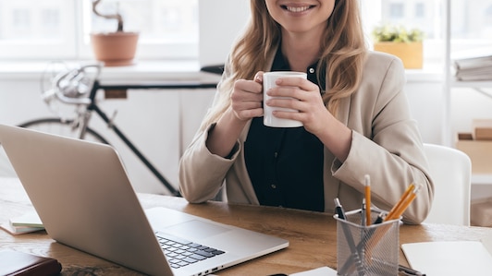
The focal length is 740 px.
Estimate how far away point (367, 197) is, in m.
1.091
